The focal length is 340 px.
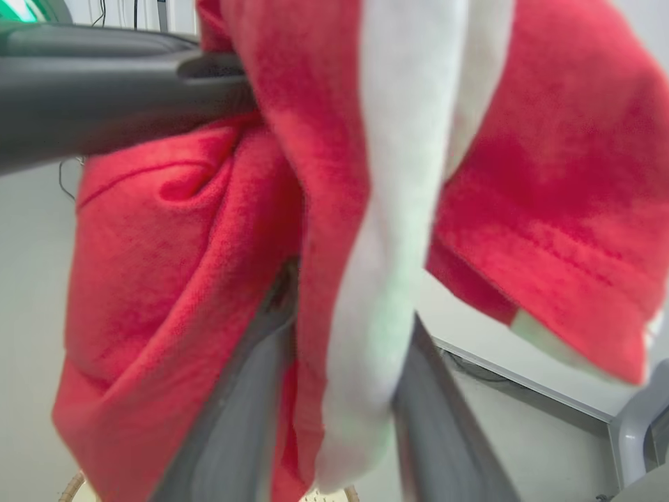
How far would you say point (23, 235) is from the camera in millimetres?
991

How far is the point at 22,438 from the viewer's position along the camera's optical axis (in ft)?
1.703

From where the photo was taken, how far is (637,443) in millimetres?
550

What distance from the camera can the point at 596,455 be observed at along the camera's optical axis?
0.604 metres

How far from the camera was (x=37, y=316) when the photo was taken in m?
0.736

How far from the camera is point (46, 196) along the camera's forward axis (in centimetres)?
120.5

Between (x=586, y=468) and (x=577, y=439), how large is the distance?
58 millimetres

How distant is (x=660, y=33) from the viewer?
1.237 feet

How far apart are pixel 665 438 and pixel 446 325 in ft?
1.340

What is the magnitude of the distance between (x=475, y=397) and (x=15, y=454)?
80.0 cm

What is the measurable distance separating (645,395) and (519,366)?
0.197 meters

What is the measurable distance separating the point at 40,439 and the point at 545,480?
2.729 ft

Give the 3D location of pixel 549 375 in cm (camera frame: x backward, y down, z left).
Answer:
(-62.0, 23.3, -40.0)

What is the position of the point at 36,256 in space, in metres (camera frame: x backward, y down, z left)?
(-0.914, 0.015, 0.815)

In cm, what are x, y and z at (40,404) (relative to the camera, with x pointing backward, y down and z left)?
(-57.2, 26.5, 50.9)

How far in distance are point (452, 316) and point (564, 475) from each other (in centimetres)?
32.7

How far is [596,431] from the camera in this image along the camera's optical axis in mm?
647

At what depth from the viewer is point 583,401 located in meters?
0.606
